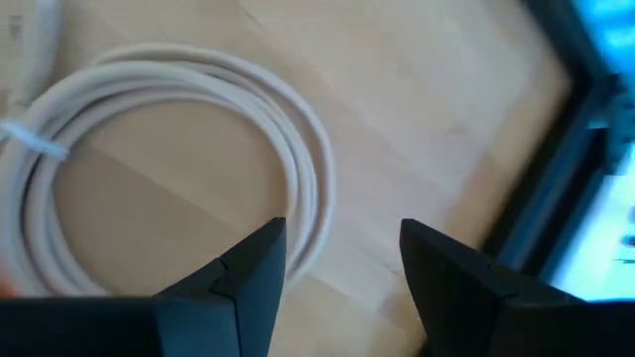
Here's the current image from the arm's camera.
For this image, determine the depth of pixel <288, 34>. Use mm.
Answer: about 169 mm
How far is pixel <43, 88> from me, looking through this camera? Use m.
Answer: about 0.132 m
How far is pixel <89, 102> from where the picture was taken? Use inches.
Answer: about 5.5 in
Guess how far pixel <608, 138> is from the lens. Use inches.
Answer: about 10.5 in
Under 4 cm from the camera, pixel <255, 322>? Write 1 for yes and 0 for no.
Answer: 0
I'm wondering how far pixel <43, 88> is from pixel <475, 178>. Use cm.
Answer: about 25.8 cm
